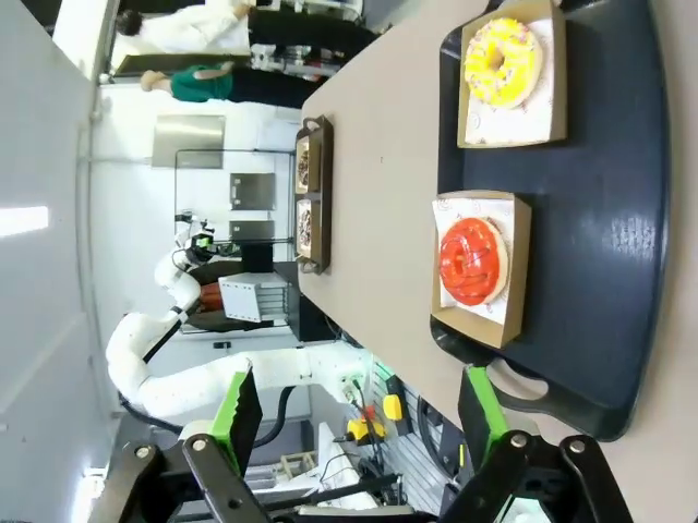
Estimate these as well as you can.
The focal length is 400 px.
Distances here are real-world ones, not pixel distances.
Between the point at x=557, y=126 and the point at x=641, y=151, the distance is 0.08 m.
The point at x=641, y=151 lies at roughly 0.23 m from the camera.
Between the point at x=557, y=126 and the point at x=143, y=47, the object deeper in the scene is the point at x=143, y=47.
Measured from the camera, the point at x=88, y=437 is 3.18 m away.
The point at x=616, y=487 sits 0.07 m from the camera.
